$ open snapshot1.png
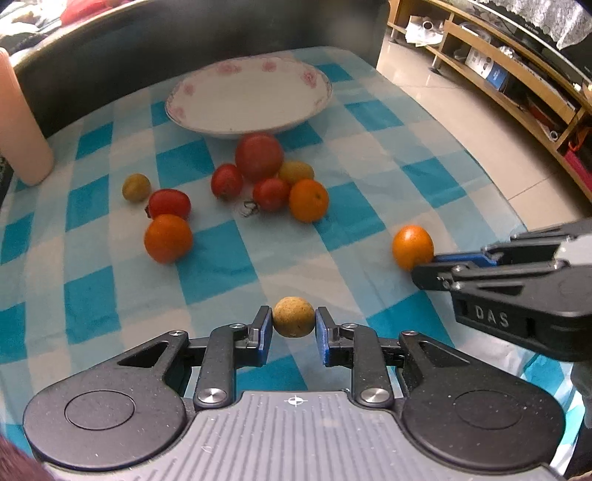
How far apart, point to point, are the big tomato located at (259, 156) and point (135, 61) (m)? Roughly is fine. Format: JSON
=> {"value_m": 0.27}
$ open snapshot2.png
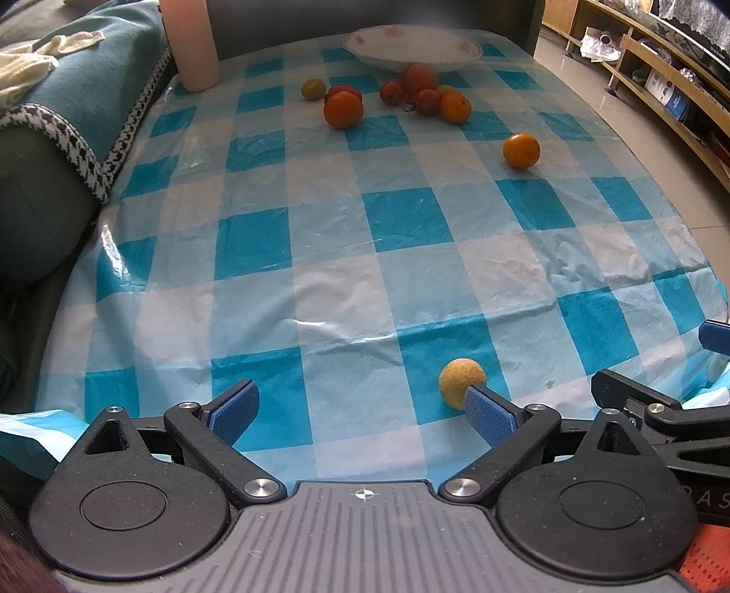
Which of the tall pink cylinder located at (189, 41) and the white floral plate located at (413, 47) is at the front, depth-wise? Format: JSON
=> {"value": "tall pink cylinder"}
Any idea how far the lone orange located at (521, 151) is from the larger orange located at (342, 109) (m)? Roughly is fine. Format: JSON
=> {"value_m": 0.16}
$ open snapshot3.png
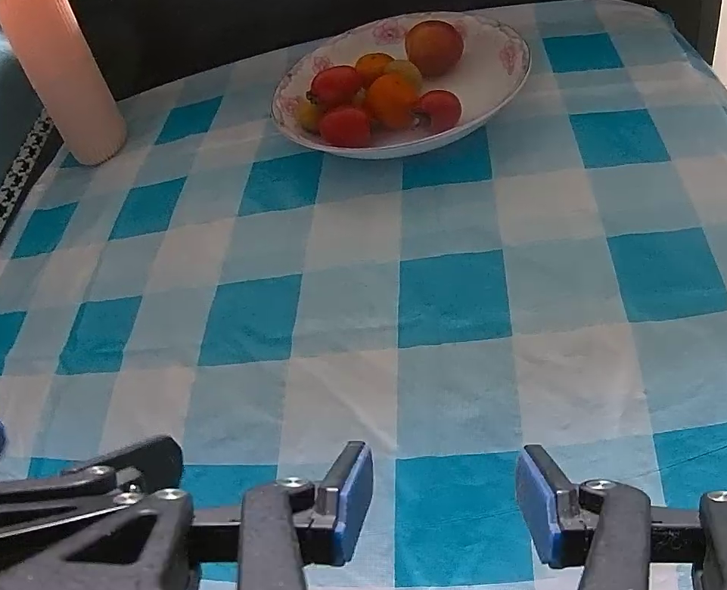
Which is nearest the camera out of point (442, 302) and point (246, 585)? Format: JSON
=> {"value": "point (246, 585)"}
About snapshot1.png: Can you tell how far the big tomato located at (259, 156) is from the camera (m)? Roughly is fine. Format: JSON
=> {"value_m": 0.22}
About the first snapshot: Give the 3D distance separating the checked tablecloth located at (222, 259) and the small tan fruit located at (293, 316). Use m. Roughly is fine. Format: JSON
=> {"value_m": 0.08}
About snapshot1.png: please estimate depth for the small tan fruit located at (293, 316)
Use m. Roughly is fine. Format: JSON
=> {"value_m": 0.14}
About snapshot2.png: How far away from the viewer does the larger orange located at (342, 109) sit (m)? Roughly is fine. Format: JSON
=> {"value_m": 0.27}
